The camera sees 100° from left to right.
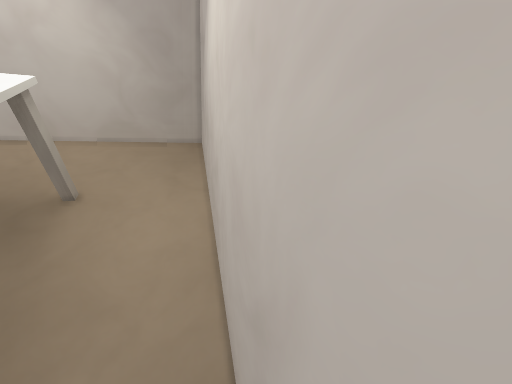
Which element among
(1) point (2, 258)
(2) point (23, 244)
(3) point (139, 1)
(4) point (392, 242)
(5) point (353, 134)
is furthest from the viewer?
(3) point (139, 1)

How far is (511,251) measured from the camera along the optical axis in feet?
0.290

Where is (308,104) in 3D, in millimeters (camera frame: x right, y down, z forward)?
(57, -95, 232)

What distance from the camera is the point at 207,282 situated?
3.726 feet

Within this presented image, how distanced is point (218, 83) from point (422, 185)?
0.915 meters

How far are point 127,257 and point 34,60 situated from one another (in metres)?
1.678

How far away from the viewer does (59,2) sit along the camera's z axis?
143.6 centimetres

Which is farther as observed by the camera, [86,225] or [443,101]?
[86,225]

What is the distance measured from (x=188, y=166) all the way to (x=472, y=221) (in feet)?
6.536

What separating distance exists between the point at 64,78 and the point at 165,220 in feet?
4.748

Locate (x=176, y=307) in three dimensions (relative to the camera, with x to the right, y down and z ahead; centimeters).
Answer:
(-37.9, 55.1, 102.0)

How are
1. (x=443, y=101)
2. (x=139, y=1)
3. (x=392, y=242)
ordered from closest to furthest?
(x=443, y=101) → (x=392, y=242) → (x=139, y=1)

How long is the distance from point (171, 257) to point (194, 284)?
21.9 cm

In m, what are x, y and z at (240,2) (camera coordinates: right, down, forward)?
(-0.035, -0.427, 0.482)

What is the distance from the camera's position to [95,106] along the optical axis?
6.116 ft

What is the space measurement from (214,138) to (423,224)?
1096 mm

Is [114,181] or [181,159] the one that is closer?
[114,181]

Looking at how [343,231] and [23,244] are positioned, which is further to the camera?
[23,244]

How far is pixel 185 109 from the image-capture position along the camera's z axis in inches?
81.32

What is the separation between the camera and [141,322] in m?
0.952

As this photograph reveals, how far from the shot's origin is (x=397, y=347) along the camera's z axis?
142 mm

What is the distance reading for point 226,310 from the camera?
3.309ft

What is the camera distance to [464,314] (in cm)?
10.5
